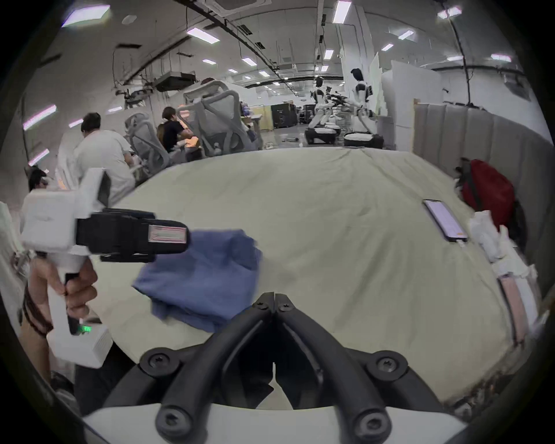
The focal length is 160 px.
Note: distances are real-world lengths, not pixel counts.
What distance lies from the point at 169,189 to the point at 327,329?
2.721 feet

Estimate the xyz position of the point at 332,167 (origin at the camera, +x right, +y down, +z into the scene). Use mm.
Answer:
(217, -216, 601)

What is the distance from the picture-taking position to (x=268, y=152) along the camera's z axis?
3.084ft

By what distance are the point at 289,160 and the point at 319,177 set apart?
269 mm

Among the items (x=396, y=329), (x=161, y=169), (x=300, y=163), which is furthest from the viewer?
(x=161, y=169)

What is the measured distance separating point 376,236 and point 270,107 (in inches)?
279.39

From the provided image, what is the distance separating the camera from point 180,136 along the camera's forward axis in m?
1.417

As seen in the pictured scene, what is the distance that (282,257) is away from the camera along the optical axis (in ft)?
0.891

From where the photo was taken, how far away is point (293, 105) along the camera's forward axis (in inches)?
220.72

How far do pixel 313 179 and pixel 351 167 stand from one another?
20.3 cm

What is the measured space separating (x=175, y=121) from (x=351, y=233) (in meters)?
1.976

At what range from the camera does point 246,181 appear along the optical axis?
0.581m

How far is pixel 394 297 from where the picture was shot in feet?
0.578

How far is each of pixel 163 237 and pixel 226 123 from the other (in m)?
1.193

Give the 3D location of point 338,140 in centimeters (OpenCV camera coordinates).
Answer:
(133.6, -181.1, 320.0)

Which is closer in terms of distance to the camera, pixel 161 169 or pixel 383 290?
pixel 383 290

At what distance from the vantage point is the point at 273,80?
5.250m

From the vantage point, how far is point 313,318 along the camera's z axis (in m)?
0.180

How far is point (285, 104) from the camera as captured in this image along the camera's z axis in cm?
556.0

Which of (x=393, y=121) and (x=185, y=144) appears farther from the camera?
(x=393, y=121)

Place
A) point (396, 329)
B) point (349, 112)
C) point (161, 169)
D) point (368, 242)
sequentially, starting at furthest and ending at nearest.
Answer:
point (349, 112)
point (161, 169)
point (368, 242)
point (396, 329)

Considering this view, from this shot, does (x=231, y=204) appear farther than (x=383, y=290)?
Yes

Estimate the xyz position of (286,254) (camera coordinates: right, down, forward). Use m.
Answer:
(0.015, 0.054, 0.275)
